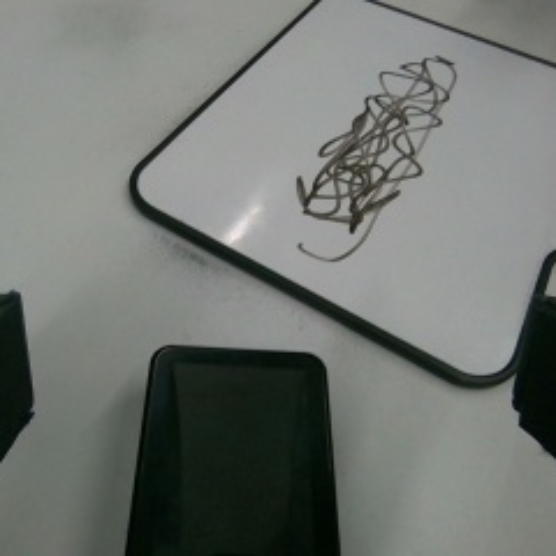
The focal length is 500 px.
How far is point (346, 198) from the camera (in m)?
0.209
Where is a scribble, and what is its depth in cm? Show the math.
Pixel: (371, 154)
Endpoints: (345, 132), (405, 179)
Size in pixels = √((405 - 345)² + (179 - 132)²) = 76 px
Actual size ≈ 3.6 cm
Distance = focal length × actual size / size in pixels = 500 × 3.6 / 76 = 23.7 cm
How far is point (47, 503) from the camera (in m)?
0.146
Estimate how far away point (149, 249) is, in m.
0.195
